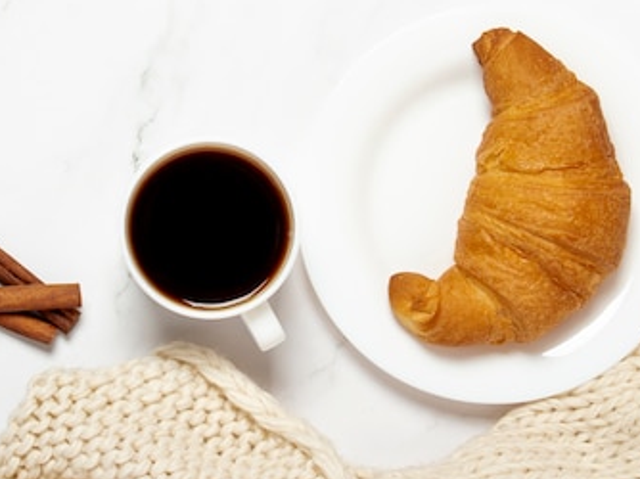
Can you estimate how wide the cup of coffee located at (211,236) actually is in m? Leave out the unit.
0.083
Please compute the straight-line distance between the croissant located at (524,209) and the cup of coffee located at (211,236). Report lengths in m. Leave out the unit.
0.151
distance the cinnamon stick located at (0,320) and the white plate located at (422,188)
Report lengths in m. Leave out the unit.
0.222
I'd like to know the width of the croissant located at (524,209). Report lengths in m. Leave out the unit.
0.077
